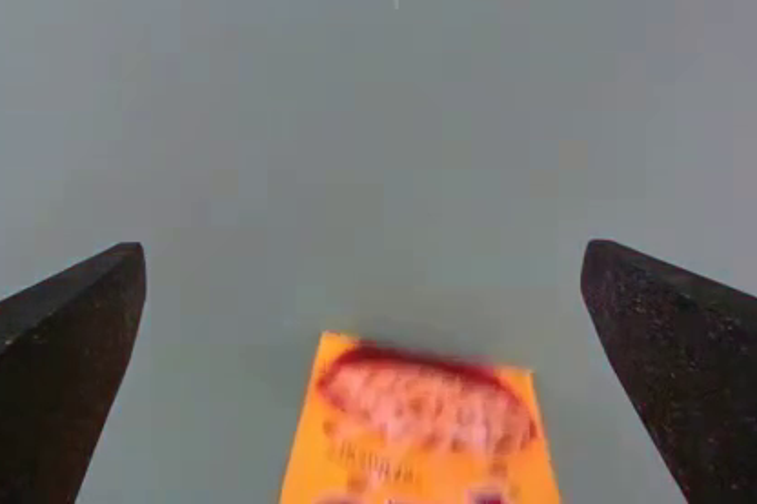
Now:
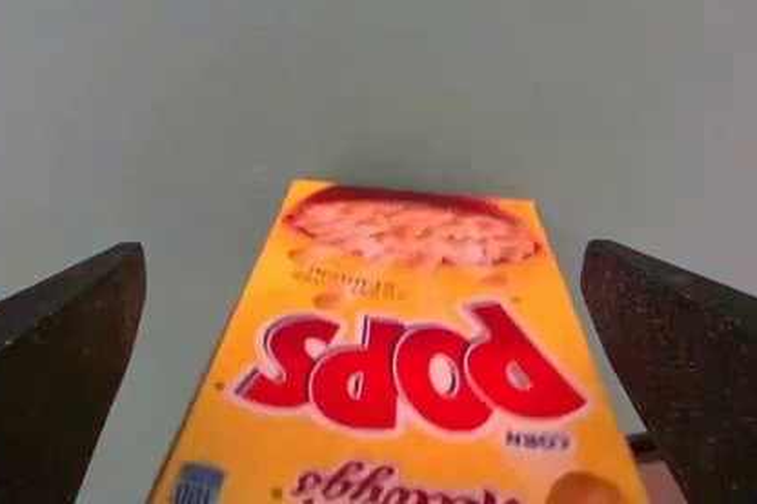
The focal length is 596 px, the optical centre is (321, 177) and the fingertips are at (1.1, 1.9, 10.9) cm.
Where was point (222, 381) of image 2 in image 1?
out of view
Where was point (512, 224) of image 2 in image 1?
[511, 401]
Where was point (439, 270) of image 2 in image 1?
[450, 454]
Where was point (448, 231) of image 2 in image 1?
[457, 409]
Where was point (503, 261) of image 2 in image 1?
[503, 447]
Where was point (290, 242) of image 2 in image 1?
[323, 413]
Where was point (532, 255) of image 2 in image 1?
[528, 442]
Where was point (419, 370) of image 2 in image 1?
out of view
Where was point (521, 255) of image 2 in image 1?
[519, 441]
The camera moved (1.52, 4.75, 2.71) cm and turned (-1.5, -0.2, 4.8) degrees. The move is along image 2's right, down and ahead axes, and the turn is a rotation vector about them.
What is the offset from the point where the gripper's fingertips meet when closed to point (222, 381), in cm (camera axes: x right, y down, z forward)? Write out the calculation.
In image 1: out of view, so can't triangulate
Estimated depth ≈ 10.2 cm
Right of the camera = (x − centre x) × depth / focal length = (222 − 321) × 10.2 / 596 = -1.7 cm
Down from the camera = (y − centre y) × depth / focal length = (381 − 177) × 10.2 / 596 = 3.5 cm
From the fingertips = (right, down, depth) − fingertips = (-1.7, 3.5, 10.2) − (1.1, 1.9, 10.9) = (-2.8, 1.6, -0.7) cm
If I closed now, would that point be between the fingertips? maybe
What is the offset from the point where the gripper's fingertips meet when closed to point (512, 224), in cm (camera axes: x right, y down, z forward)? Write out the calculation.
In image 1: (511, 401)
Lens distortion: small
Without the rotation = (511, 401) rotated by (1.5, 0.2, -4.8) degrees = (529, 367)
Disparity in y = 367 − 224 = 143 px
Pixels from centre = 367 − 177 = 190 px
Depth = (focal length × move down − pixels from centre × move ahead) / disparity = (596 × 4.75 − 190 × 2.71) / 143 = (2831 − 514.9) / 143 = 2316.1 / 143 = 16.2 cm
Right of the camera = (x − centre x) × depth / focal length = (512 − 321) × 16.2 / 596 = 5.2 cm
Down from the camera = (y − centre y) × depth / focal length = (224 − 177) × 16.2 / 596 = 1.3 cm
From the fingertips = (right, down, depth) − fingertips = (5.2, 1.3, 16.2) − (1.1, 1.9, 10.9) = (4.1, -0.6, 5.3) cm
If I closed now, would that point be between the fingertips? no
